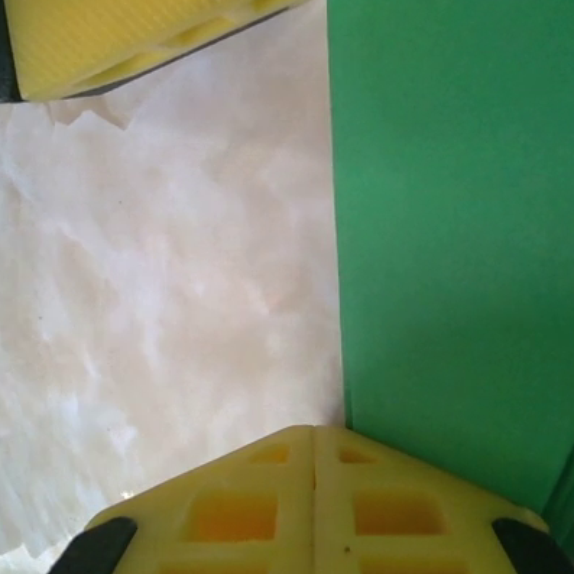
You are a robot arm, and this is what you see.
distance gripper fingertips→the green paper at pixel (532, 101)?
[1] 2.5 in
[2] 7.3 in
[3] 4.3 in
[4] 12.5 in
1

